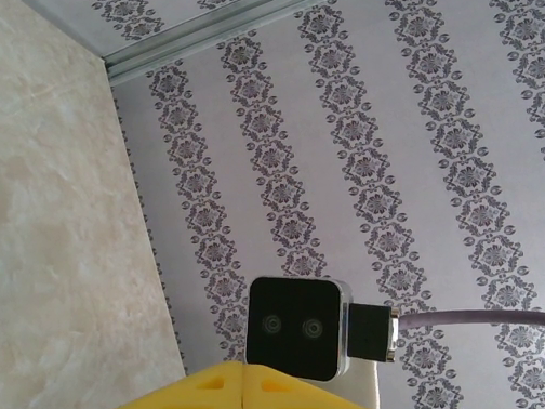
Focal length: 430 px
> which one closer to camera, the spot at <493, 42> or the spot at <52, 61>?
The spot at <52, 61>
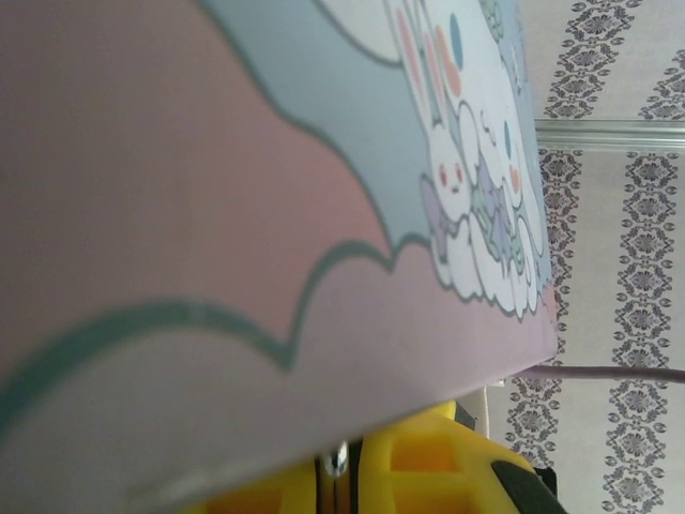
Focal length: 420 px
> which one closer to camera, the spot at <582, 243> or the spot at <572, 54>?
The spot at <572, 54>
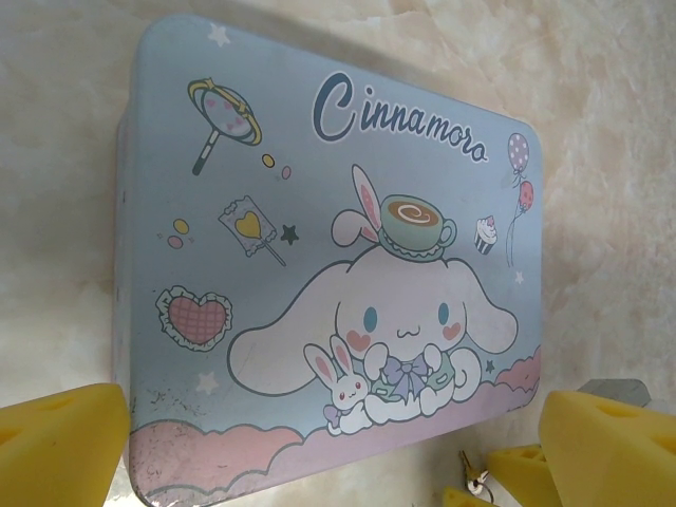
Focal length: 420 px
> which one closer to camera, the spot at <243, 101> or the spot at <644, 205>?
The spot at <243, 101>
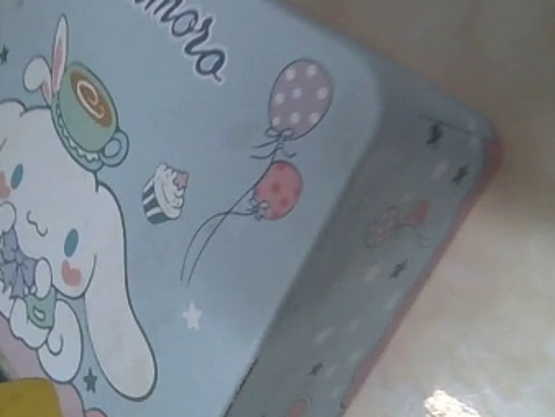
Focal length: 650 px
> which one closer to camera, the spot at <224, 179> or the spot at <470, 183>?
The spot at <224, 179>
